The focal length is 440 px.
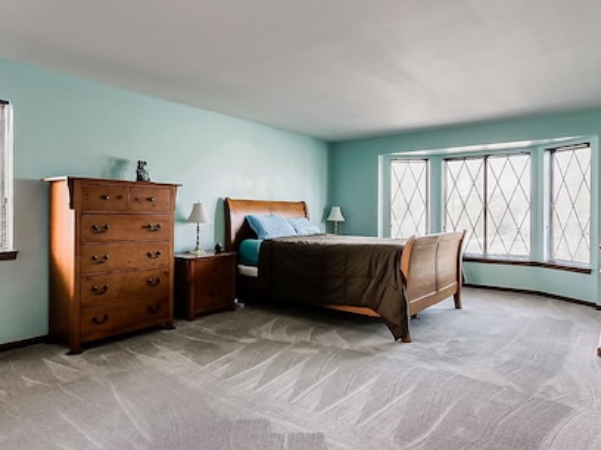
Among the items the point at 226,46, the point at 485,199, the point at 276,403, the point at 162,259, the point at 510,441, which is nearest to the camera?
the point at 510,441

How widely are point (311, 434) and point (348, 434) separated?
187mm

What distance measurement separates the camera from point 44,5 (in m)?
2.60

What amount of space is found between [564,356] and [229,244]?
3650 mm

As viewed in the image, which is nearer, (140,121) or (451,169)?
(140,121)

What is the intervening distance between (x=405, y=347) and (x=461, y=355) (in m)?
0.44

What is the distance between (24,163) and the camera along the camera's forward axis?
3620 millimetres

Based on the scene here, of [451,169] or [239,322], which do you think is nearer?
[239,322]

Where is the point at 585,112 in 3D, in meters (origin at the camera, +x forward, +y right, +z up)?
(5.45, 3.33, 1.31)

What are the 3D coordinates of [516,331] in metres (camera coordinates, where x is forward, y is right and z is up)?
(4.25, 2.03, -1.02)

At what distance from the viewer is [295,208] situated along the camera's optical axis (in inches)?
262

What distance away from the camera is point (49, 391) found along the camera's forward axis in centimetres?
266

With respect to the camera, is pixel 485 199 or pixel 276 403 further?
pixel 485 199

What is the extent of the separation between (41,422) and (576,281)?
5.88 m

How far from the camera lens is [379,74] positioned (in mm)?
3965

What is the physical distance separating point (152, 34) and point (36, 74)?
1.40 meters

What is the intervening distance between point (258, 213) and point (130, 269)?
7.58ft

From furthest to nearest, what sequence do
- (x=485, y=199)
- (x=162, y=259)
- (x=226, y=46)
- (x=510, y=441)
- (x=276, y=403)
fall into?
(x=485, y=199) > (x=162, y=259) > (x=226, y=46) > (x=276, y=403) > (x=510, y=441)

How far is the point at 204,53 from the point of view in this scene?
342 cm

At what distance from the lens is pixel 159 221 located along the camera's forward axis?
162 inches

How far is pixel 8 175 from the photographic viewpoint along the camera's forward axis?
355 centimetres

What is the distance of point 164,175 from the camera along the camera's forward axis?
15.7 feet

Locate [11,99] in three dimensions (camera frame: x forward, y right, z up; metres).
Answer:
(3.56, -2.38, 1.03)
